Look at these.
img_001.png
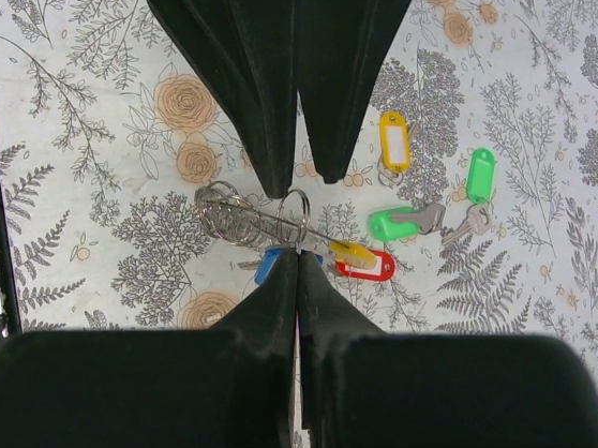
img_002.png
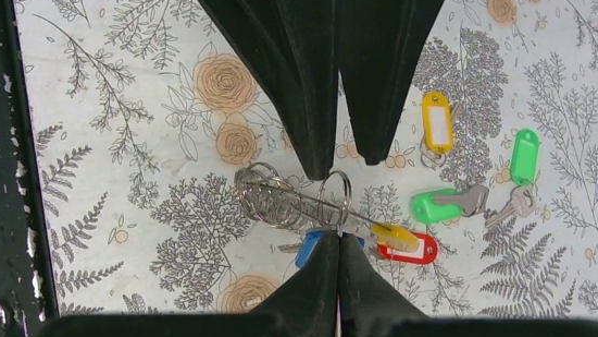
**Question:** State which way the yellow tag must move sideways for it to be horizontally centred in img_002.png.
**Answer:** Left.

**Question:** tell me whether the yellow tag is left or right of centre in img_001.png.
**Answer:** Right.

